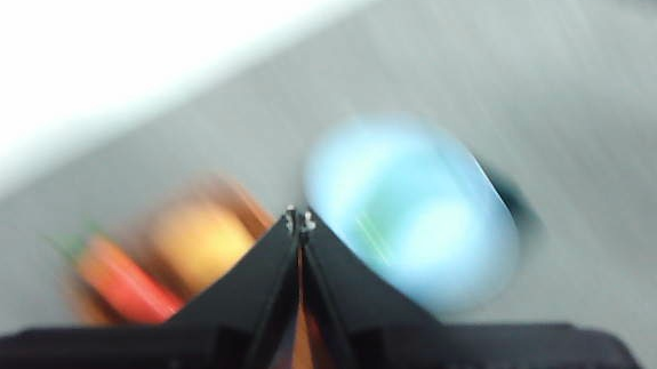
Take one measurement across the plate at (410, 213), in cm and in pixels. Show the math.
True span ≈ 27.7 cm
Edges: (337, 128), (496, 287)
Apparent span = √((496 - 337)² + (287 - 128)²) = 225 px
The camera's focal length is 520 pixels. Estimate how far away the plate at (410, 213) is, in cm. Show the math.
Depth = focal length · true span / apparent span = 520 · 27.7 / 225 = 64.0 cm
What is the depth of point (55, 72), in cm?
66.6
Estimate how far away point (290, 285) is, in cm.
11.1
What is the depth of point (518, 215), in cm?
57.9
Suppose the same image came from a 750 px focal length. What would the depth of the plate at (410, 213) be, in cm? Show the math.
Depth = focal length · true span / apparent span = 750 · 27.7 / 225 = 92.3 cm
